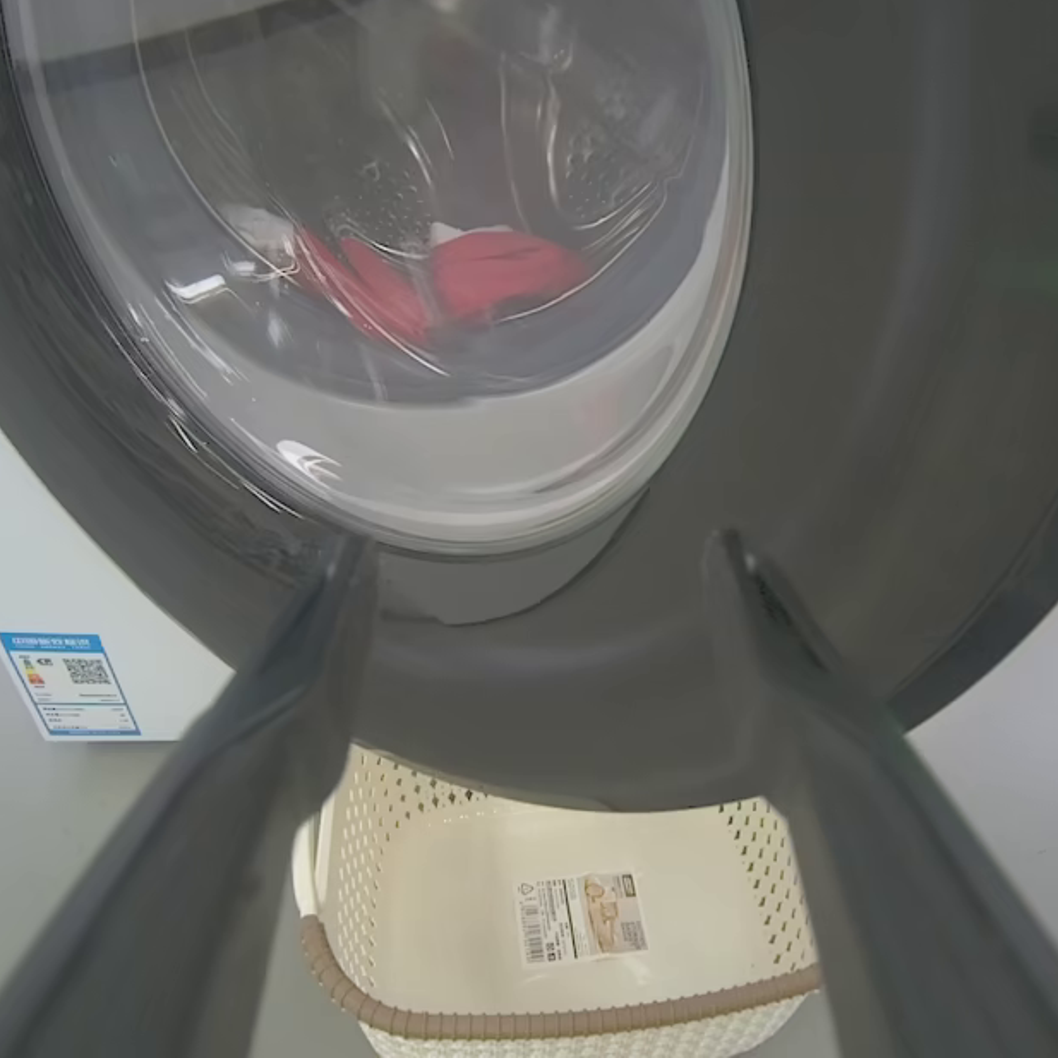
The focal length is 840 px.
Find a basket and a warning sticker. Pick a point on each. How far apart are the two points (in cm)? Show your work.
Basket: pixel (444, 871), depth ≈ 53.2 cm
Warning sticker: pixel (582, 923), depth ≈ 50.4 cm
Difference across the image ≈ 8.8 cm
Depth difference = 53.2 − 50.4 = 2.8 cm
Straight-line distance = √(difference across the image² + depth difference²) = √(8.8² + 2.8²) = 9.2 cm
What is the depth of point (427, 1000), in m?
0.468
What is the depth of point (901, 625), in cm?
19.0
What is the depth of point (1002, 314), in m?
0.151
